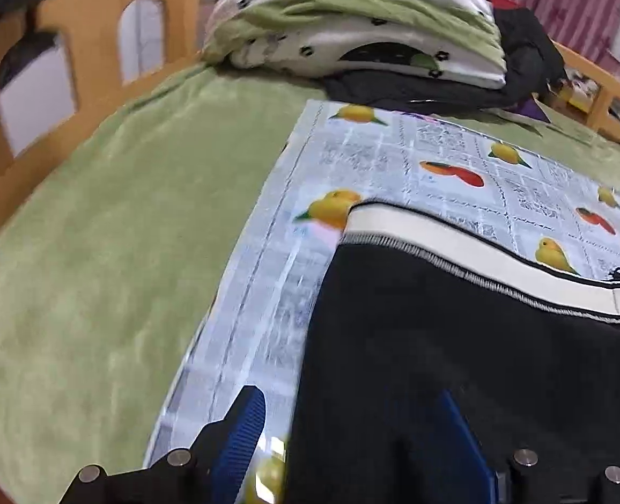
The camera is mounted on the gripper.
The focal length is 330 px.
**How much distance lies between the spot at pixel (552, 397) and the spot at pixel (243, 371), point to point (centimetres)? Number only.**
20.6

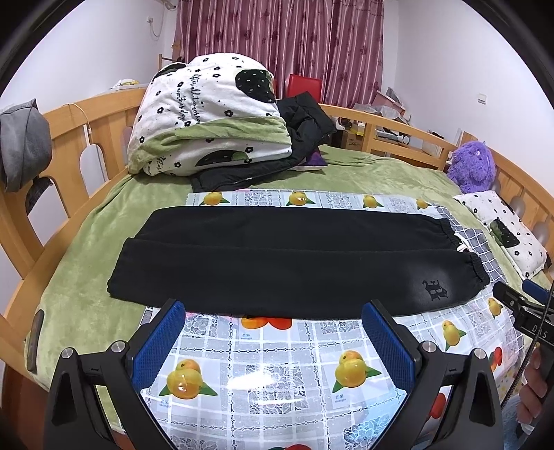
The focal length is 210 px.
**How much distance lies between the black jacket @ (305, 132) and the folded quilt @ (208, 118), point to point (centimetres)? Number only.**
37.4

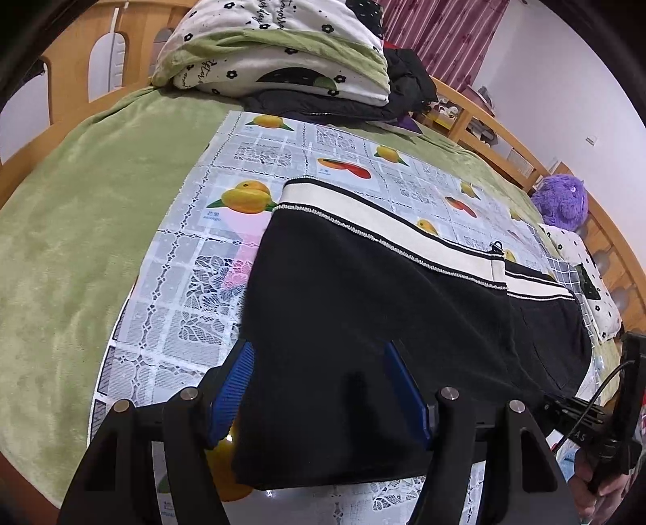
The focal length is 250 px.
**How much distance lies between the fruit-print cloth @ (177, 307) and the white waistband @ (388, 227), point to point (centimetres)? Number only.**
20.1

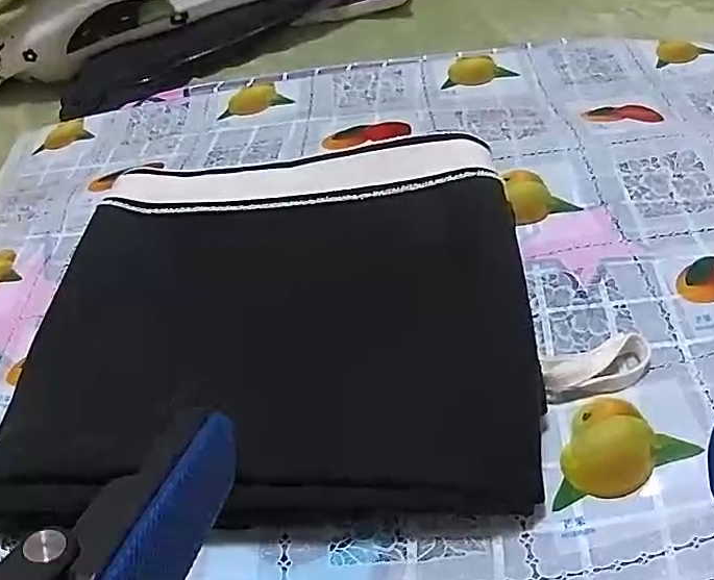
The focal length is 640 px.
**How much distance lies between the spot at pixel (166, 13) and the small cream strip @ (601, 363), point to point (centimetres)? Number only.**
70.3

